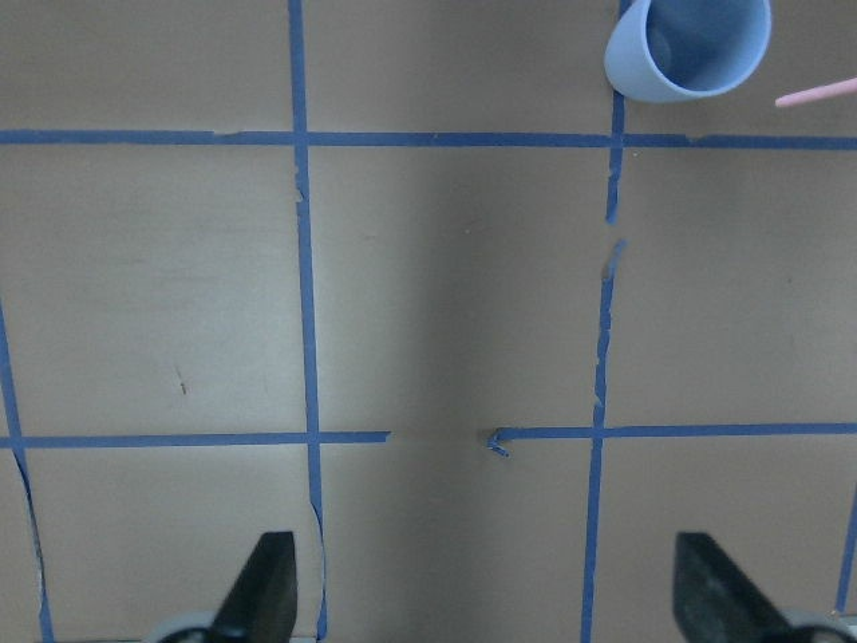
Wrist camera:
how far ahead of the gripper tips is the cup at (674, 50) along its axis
13.0 inches

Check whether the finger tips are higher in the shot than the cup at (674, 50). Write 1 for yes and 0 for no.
0

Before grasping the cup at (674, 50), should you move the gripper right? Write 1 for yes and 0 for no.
1

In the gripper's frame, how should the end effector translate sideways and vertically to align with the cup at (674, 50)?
right 6.5 inches, up 8.9 inches

